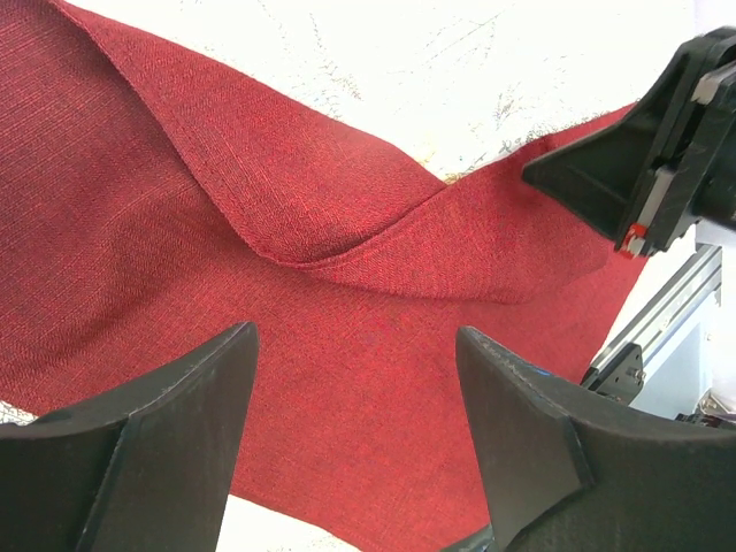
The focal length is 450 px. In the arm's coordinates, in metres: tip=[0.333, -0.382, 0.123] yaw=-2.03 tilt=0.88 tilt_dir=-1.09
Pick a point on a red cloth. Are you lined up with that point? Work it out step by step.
Red cloth: at (182, 204)
Spot straight below the gripper: (245, 283)
Error right in the image: about -0.029 m
Error up in the image: about 0.040 m
Image right, in the arm's axes = (cos(yaw), sin(yaw)) = (cos(-2.03), sin(-2.03)) = (-0.443, -0.896)
Image up, in the arm's axes = (-sin(yaw), cos(yaw)) = (0.896, -0.443)
Move = error right * image right + error up * image up = -0.029 * (-0.443, -0.896) + 0.040 * (0.896, -0.443) = (0.049, 0.008) m
Target = tip + move = (0.333, -0.382) + (0.049, 0.008) = (0.382, -0.374) m
Distance to move = sqrt(0.049^2 + 0.008^2) = 0.050 m
Lined up (within 0.02 m)? 0.050 >= 0.02, so no
